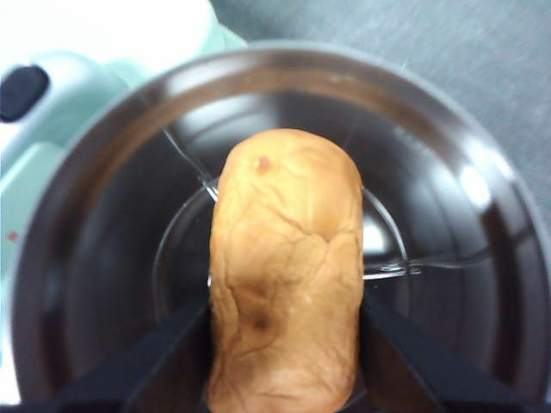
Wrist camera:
[INFO] sensor-to-surface at column 396, row 41 distance: 27.3 cm
[INFO] sensor-to-potato at column 284, row 275 distance: 10.2 cm
[INFO] sensor-to-surface at column 200, row 163 distance: 14.8 cm
[INFO] sensor-to-surface at column 350, row 85 distance: 12.9 cm
